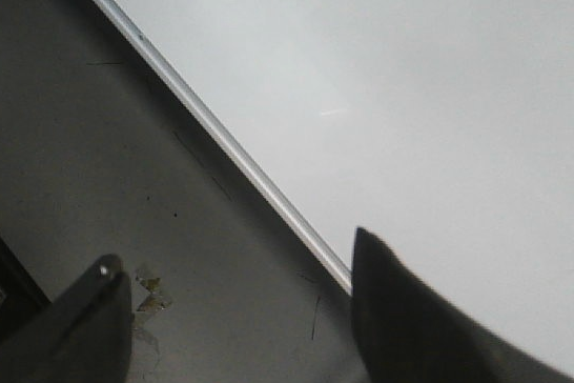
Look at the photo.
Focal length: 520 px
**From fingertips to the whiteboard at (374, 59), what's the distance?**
Around 10.8 inches

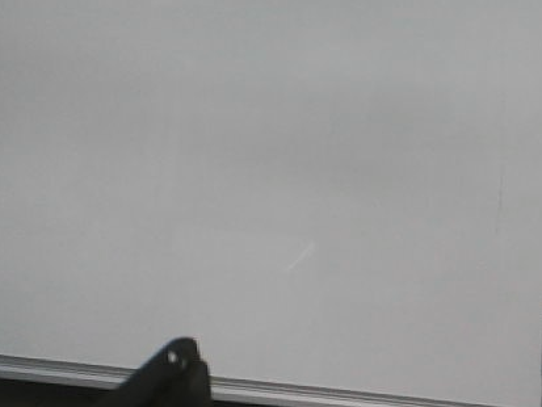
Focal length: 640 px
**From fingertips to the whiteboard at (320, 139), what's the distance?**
Around 10.0 inches

